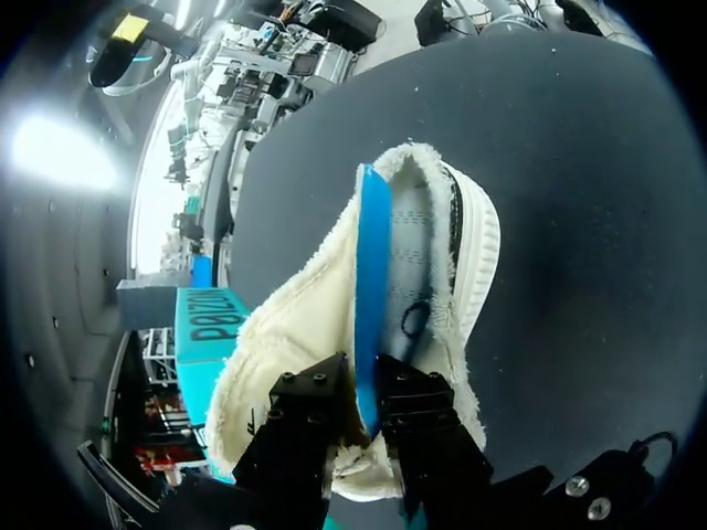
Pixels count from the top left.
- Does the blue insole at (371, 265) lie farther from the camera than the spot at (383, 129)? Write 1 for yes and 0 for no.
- 0
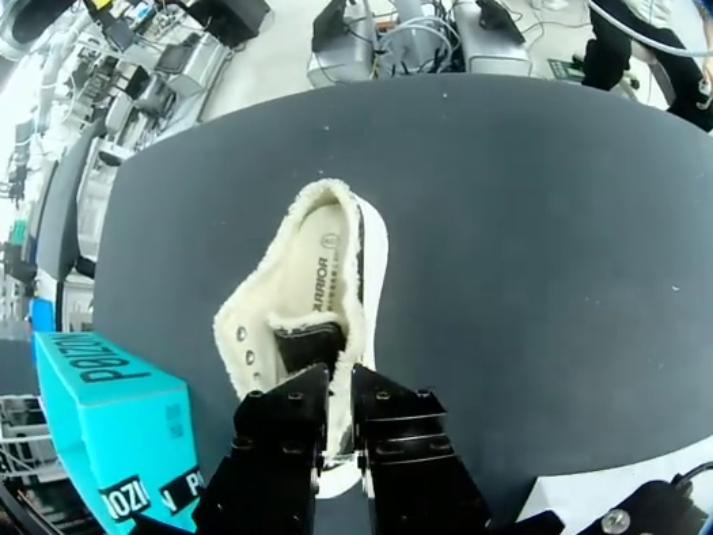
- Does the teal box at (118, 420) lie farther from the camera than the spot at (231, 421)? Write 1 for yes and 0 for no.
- 0
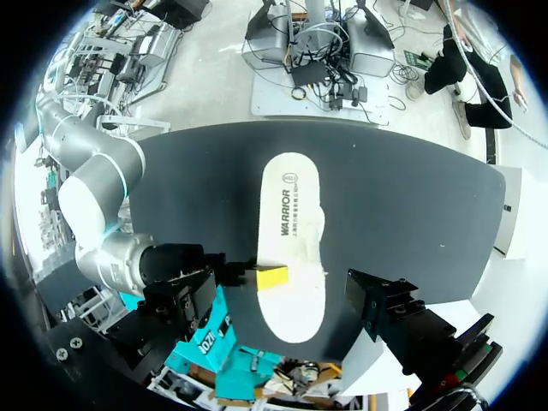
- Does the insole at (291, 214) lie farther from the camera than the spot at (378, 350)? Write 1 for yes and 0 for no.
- 0
